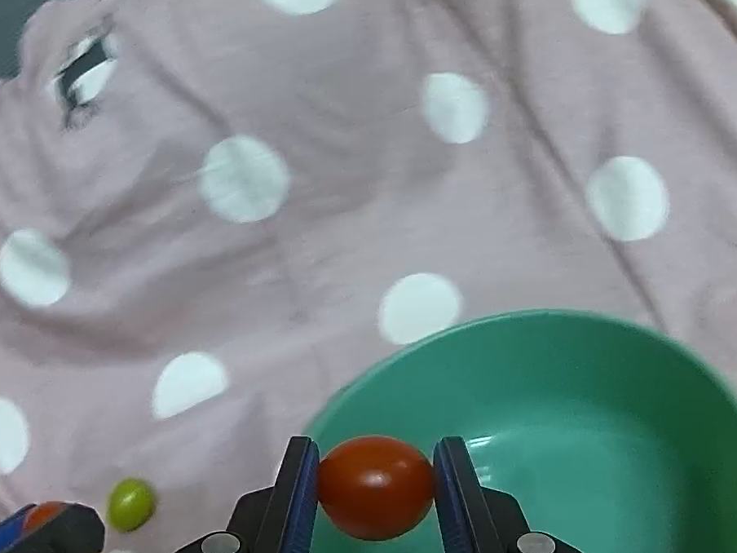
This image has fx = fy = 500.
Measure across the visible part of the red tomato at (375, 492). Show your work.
Physical size: about 2.6 cm
Edges: (375, 435), (375, 540)
Apparent size = 540 - 435 = 105 px
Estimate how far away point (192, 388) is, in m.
0.402
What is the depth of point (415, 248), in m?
0.427
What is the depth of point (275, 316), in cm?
41.9
